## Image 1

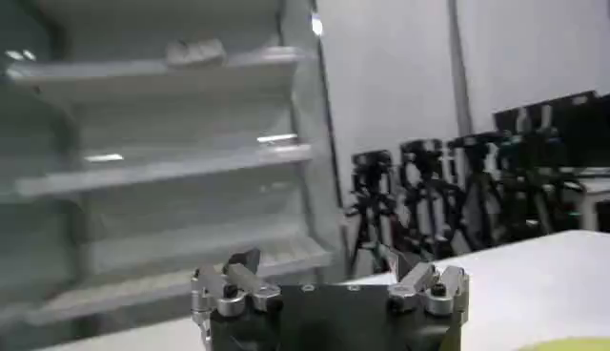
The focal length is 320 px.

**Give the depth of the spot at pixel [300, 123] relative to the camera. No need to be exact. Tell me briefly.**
I'd estimate 1.3 m.

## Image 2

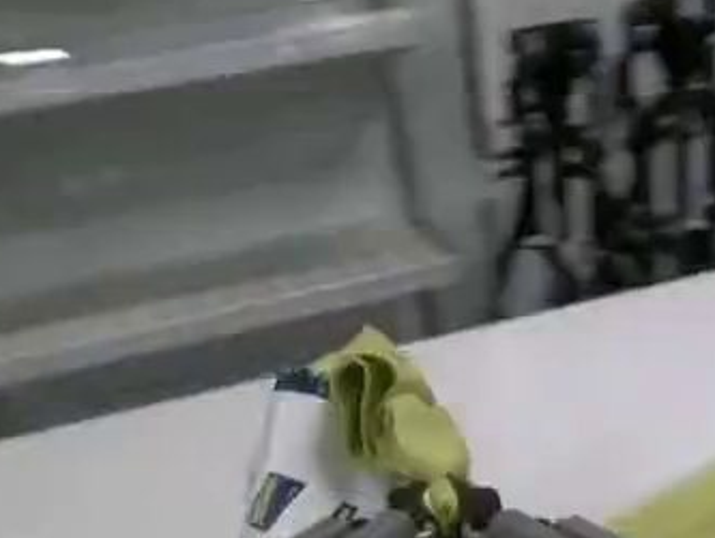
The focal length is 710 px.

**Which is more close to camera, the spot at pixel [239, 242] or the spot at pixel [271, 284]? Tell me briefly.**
The spot at pixel [271, 284] is nearer.

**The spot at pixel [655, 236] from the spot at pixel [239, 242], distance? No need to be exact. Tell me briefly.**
Close to 0.8 m.

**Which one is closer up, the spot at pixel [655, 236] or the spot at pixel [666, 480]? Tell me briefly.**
Looks like the spot at pixel [666, 480].

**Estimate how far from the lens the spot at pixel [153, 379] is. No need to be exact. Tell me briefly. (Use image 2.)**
Somewhere near 1.4 m.

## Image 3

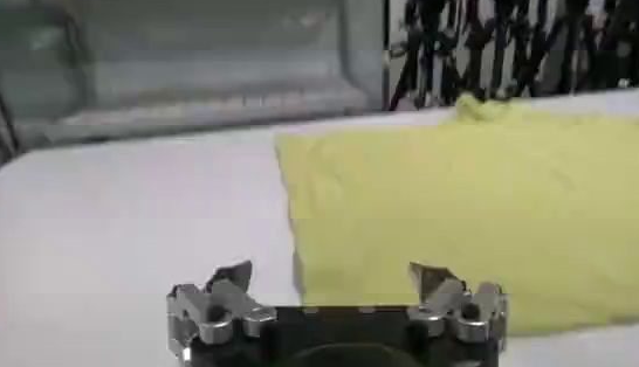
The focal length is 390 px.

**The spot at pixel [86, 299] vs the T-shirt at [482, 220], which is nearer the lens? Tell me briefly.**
The nearer one is the spot at pixel [86, 299].

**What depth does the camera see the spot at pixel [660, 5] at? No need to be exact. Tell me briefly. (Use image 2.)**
The spot at pixel [660, 5] sits about 1.2 m away.

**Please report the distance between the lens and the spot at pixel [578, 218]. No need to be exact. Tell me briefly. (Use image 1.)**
Estimated at 1.3 m.

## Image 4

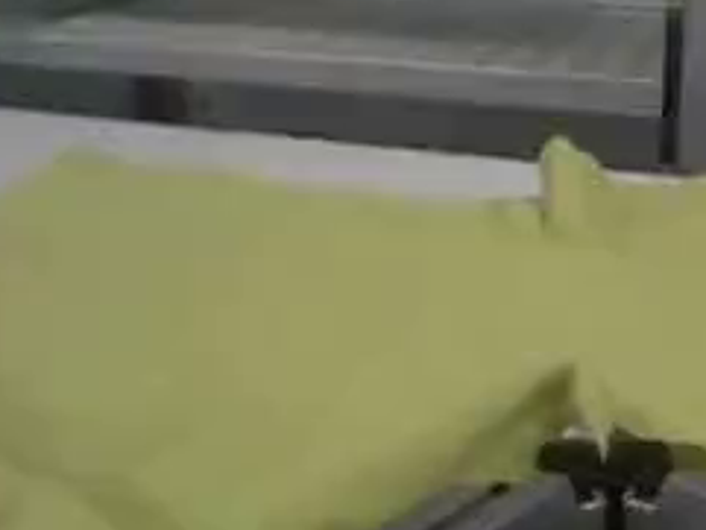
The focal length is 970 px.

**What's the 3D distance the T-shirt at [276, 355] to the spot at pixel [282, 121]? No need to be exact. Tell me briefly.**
~1.2 m

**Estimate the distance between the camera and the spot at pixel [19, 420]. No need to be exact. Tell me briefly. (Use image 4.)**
Close to 0.4 m.

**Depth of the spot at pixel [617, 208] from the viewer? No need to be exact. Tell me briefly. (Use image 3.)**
That's 0.3 m.

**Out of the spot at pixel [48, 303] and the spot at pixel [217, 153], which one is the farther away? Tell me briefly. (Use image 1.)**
It would be the spot at pixel [217, 153].

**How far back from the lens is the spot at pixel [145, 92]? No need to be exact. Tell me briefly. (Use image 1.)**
Estimated at 1.2 m.

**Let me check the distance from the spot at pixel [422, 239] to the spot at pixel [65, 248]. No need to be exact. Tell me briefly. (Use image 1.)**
About 1.3 m, straight-line.

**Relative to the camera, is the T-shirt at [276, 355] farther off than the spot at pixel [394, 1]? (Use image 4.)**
no

